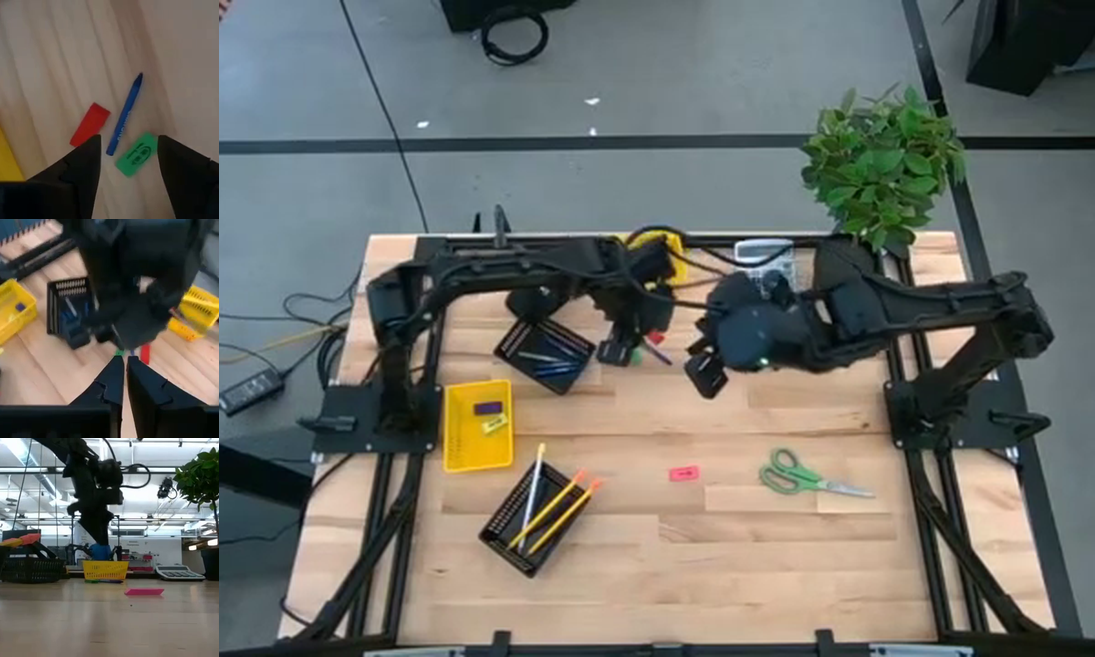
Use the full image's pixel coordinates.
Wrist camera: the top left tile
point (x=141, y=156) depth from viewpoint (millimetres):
197
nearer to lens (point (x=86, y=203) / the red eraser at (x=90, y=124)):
point (x=86, y=203)
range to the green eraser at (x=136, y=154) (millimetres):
198
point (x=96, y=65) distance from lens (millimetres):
206
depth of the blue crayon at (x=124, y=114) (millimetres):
200
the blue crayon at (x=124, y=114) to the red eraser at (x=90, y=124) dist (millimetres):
36
